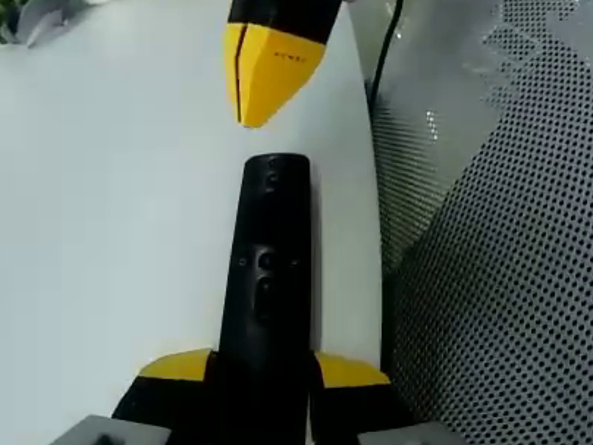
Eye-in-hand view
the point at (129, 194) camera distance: 171 millimetres.
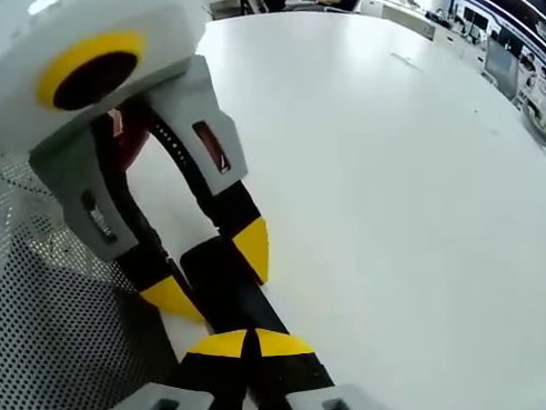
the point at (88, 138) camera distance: 78 millimetres.
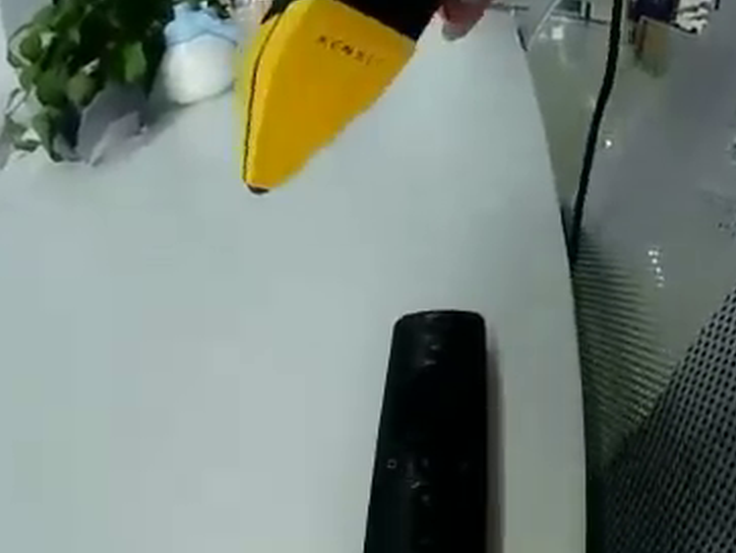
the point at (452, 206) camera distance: 257 millimetres.
